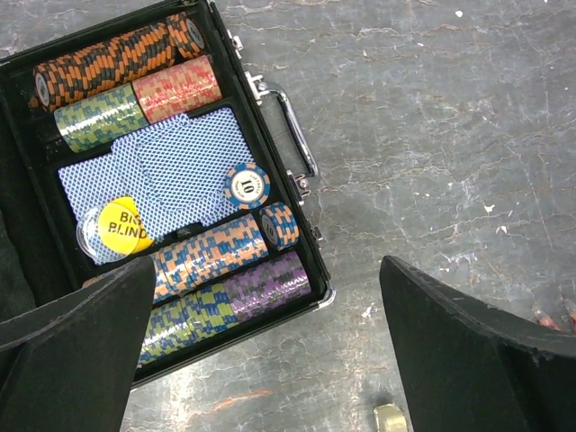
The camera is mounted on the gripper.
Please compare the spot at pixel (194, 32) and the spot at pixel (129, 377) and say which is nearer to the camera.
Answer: The spot at pixel (129, 377), I think.
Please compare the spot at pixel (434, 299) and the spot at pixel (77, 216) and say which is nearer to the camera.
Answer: The spot at pixel (434, 299), I think.
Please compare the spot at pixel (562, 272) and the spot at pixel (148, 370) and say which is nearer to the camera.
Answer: The spot at pixel (148, 370), I think.
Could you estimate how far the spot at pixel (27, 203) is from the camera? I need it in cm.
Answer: I'd estimate 30.8 cm.
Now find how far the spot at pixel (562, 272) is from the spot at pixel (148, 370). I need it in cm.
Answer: Best guess: 40.5 cm.
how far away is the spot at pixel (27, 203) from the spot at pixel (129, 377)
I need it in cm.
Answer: Close to 25.8 cm.
